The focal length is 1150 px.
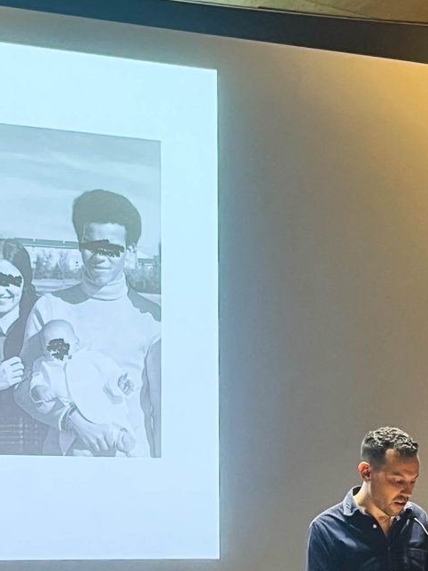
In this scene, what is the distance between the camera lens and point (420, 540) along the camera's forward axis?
3427 millimetres

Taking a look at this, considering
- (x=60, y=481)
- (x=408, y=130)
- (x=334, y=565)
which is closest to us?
(x=334, y=565)

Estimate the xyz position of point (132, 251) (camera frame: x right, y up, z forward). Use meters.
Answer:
(-0.38, 0.16, 5.42)

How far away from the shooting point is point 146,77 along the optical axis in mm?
5618

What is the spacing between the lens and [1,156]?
5.31 m

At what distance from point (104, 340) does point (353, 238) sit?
141 centimetres

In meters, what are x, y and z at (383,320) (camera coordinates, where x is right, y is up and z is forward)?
(0.86, -0.18, 5.78)

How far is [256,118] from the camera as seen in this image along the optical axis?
575cm

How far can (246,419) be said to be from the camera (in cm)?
544

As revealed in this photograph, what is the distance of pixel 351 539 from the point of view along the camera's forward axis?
3.38m

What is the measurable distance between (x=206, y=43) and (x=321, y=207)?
0.97 m

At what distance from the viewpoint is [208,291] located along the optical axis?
551cm

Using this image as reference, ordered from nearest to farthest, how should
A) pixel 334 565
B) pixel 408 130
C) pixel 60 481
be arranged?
pixel 334 565 → pixel 60 481 → pixel 408 130

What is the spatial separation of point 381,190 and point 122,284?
4.83ft

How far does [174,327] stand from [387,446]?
223 cm

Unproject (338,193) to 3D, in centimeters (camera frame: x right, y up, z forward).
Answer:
(63, 46, 582)

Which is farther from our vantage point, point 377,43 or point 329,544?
point 377,43

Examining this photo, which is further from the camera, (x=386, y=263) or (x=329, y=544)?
(x=386, y=263)

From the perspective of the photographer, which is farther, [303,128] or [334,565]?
[303,128]

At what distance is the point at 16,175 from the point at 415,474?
2.69m

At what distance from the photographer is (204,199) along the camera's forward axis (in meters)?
5.59

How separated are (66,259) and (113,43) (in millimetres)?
1078

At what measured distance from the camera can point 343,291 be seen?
18.8 ft
